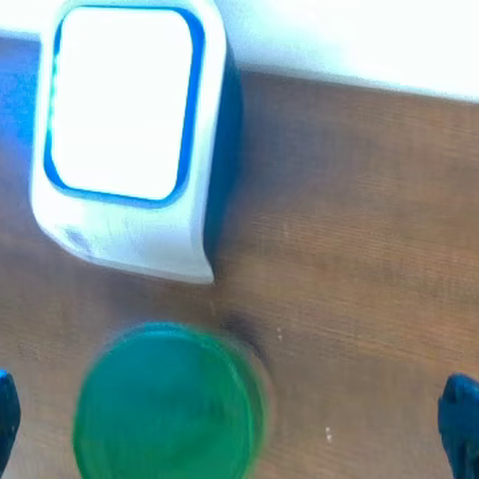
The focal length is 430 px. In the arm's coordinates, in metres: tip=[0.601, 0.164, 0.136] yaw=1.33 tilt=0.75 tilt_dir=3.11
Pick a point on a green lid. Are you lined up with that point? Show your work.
Green lid: at (169, 425)
Where the gripper would land if lowered vertically: (259, 387)
Error right in the picture ≈ -0.030 m
Error up in the picture ≈ -0.012 m
Picture right, in the arm's axes = (cos(yaw), sin(yaw)) = (cos(1.33), sin(1.33)) = (0.238, 0.971)
Picture up, in the arm's axes = (-sin(yaw), cos(yaw)) = (-0.971, 0.238)
Move = error right × picture right + error up × picture up = -0.030 × (0.238, 0.971) + (-0.012) × (-0.971, 0.238) = (0.005, -0.032) m
Target = tip + move = (0.601, 0.164) + (0.005, -0.032) = (0.606, 0.132) m
Distance to move = √(0.005² + (-0.032)²) = 0.032 m
Lined up (within 0.02 m)? 0.032 ≥ 0.02, so no
